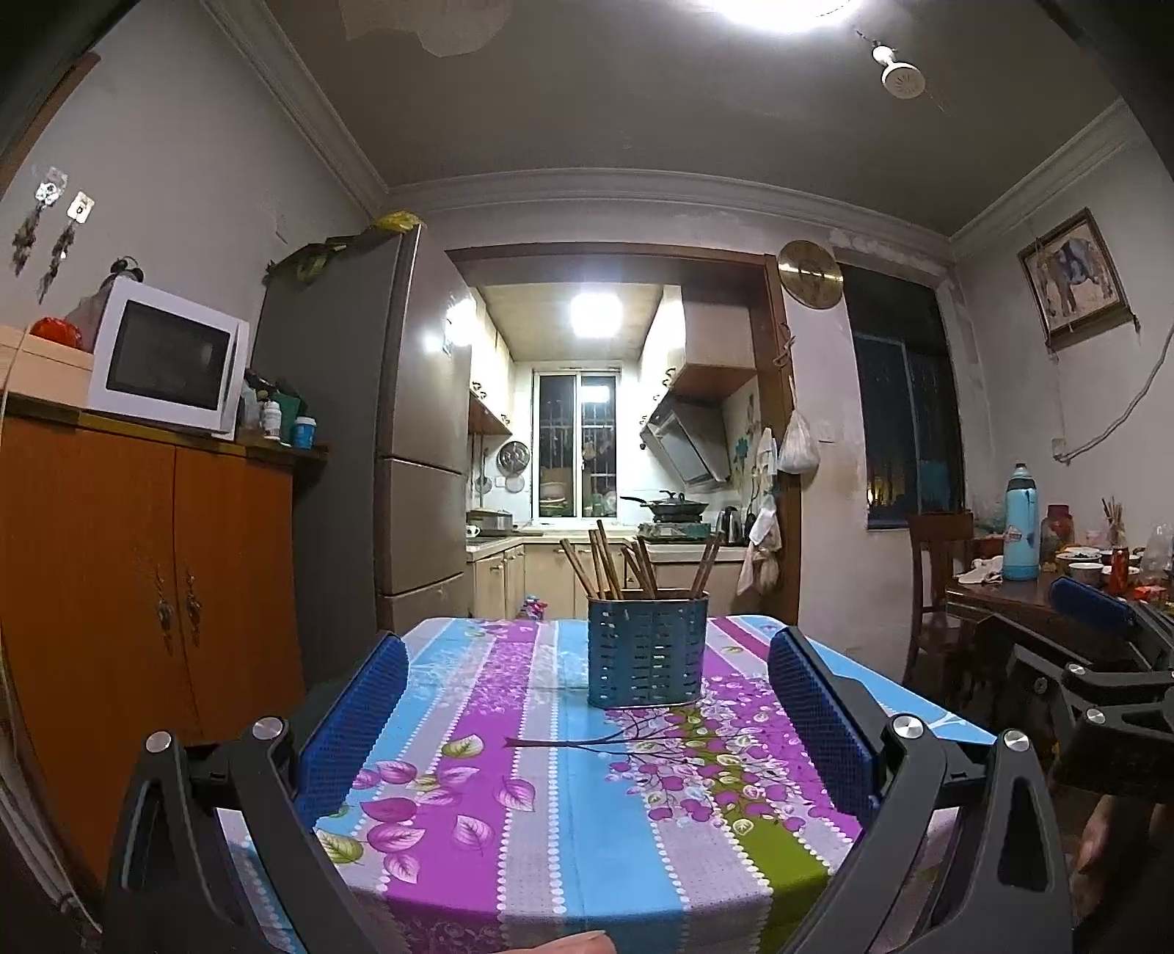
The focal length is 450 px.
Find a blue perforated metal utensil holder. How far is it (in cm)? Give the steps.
Position in the image: (646, 647)
Endpoints: (588, 649), (704, 649)
Apparent size = 704 - 588 = 116 px
Real size ≈ 14.2 cm
Depth = focal length × real size / apparent size = 450 × 14.2 / 116 = 55.1 cm
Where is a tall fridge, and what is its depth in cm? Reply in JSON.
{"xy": [360, 343], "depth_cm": 108.3}
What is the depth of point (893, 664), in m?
1.687
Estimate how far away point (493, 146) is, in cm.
150.5
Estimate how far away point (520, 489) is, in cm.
390.7
